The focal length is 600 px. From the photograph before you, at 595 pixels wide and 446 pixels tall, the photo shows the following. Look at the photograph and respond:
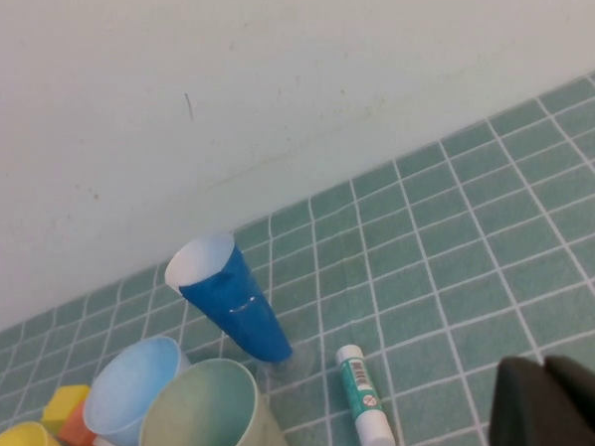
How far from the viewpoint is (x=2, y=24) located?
48.6 centimetres

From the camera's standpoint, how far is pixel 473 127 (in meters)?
0.559

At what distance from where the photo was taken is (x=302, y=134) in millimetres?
562

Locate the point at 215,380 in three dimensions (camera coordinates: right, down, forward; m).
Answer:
(-0.053, 0.102, 0.385)

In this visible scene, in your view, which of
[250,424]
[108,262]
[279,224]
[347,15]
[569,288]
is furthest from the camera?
[108,262]

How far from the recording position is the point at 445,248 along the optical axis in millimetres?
457

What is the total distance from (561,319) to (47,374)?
45.7cm

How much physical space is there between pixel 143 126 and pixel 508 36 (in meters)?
0.328

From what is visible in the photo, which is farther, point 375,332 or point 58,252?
point 58,252

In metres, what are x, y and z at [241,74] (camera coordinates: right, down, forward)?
(-0.049, -0.128, 0.523)

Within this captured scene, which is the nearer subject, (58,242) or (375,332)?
(375,332)

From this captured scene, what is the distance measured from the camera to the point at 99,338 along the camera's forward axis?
57.8 cm

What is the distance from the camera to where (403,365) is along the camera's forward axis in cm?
39.4

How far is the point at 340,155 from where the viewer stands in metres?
0.576

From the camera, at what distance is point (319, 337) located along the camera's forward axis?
445 millimetres

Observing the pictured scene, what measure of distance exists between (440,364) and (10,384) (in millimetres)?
433

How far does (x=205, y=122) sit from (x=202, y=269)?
0.634 ft

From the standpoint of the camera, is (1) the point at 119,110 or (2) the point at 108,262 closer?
(1) the point at 119,110

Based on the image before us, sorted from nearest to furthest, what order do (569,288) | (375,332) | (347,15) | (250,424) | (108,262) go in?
1. (250,424)
2. (569,288)
3. (375,332)
4. (347,15)
5. (108,262)

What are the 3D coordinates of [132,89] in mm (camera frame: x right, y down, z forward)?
(-143, -116, 526)

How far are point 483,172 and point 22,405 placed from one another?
462 millimetres

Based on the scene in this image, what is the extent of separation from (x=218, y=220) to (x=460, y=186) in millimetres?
244

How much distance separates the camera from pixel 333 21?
0.501m
